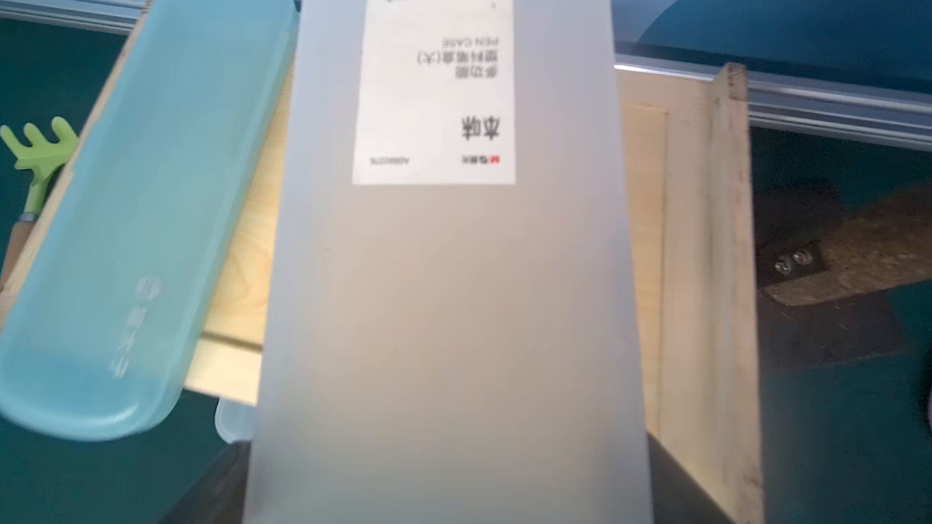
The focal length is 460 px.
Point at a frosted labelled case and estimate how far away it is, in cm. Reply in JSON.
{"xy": [449, 482], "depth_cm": 8.1}
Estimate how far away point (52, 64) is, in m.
0.543
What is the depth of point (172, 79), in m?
0.233
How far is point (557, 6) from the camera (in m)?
0.102
